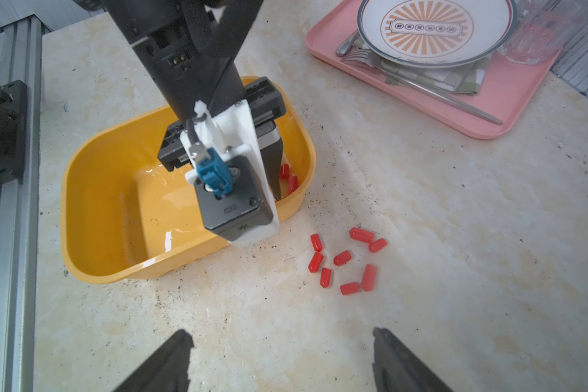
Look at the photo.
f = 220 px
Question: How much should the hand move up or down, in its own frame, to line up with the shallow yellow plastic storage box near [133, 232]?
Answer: Move 5.6 cm down.

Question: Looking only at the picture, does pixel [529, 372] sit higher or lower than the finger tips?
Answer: Pixel [529, 372] is lower in the picture.

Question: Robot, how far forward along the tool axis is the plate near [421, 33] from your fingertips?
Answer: Approximately 32.2 cm.

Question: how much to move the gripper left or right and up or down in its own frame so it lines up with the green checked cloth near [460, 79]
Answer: Move 22.5 cm right and 9.8 cm up.

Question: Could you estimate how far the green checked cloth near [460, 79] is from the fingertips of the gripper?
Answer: 35.7 cm in a straight line.

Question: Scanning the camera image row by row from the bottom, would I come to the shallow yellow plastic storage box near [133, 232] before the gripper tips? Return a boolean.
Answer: False.

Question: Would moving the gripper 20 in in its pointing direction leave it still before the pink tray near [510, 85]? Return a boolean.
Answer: false

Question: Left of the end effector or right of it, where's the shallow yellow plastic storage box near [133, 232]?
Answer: I'd say left.

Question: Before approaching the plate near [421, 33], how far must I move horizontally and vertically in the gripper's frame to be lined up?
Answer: Move 19.4 cm right and 15.4 cm up.

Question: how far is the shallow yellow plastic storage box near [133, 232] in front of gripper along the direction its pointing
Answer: 15.9 cm along the approach axis.

